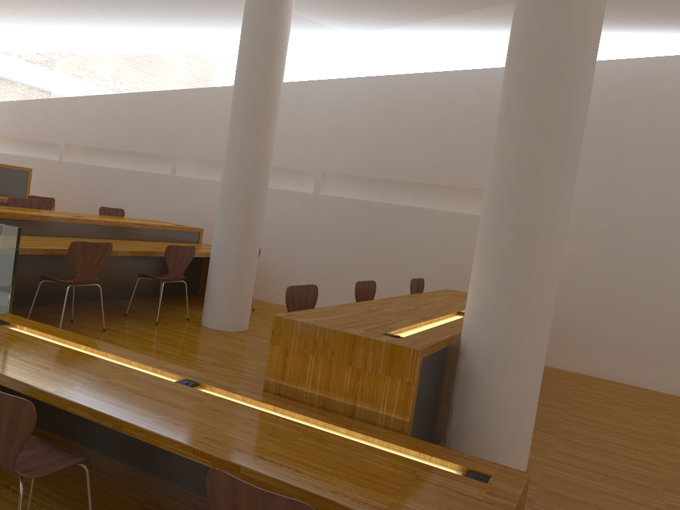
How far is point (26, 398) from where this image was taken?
3.57 m

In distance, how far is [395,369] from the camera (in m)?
2.61

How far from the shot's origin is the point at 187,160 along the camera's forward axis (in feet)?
26.3

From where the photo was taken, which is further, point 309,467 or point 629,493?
point 629,493

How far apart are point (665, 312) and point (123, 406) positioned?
4849 millimetres

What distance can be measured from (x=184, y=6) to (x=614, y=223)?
5.24 meters

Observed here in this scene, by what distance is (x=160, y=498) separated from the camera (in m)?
2.90

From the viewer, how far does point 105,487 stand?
2.93m

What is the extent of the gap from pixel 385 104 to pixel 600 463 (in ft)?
14.6

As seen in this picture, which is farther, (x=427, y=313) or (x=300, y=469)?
(x=427, y=313)

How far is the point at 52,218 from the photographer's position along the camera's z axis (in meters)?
5.13

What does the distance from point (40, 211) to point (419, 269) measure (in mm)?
3807

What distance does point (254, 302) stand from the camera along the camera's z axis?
276 inches

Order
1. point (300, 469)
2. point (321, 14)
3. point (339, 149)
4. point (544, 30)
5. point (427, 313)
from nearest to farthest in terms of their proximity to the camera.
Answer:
1. point (300, 469)
2. point (544, 30)
3. point (427, 313)
4. point (321, 14)
5. point (339, 149)

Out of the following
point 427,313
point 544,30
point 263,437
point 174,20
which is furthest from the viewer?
point 174,20

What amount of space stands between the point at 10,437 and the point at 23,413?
127mm

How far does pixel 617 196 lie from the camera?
5.54 meters

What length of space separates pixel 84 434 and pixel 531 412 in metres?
2.45

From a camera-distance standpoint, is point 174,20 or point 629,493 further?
point 174,20

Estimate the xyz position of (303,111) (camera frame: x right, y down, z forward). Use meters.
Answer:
(-0.43, -1.71, 7.02)

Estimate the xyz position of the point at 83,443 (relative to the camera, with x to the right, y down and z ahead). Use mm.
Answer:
(-1464, 1074, 3359)

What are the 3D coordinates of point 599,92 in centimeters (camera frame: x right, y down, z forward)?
(247, -155, 562)

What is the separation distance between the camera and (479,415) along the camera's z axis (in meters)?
2.86
